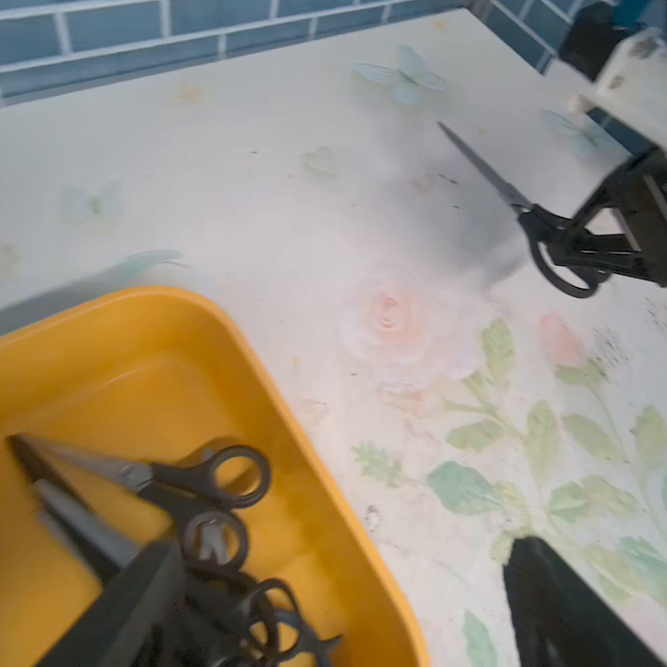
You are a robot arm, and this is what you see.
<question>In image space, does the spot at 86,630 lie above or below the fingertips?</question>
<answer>below</answer>
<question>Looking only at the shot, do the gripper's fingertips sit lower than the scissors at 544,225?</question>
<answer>yes</answer>
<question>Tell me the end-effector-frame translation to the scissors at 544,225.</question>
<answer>14.0 centimetres to the right, 3.1 centimetres down, 24.3 centimetres forward</answer>
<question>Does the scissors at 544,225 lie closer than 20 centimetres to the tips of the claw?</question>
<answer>no</answer>
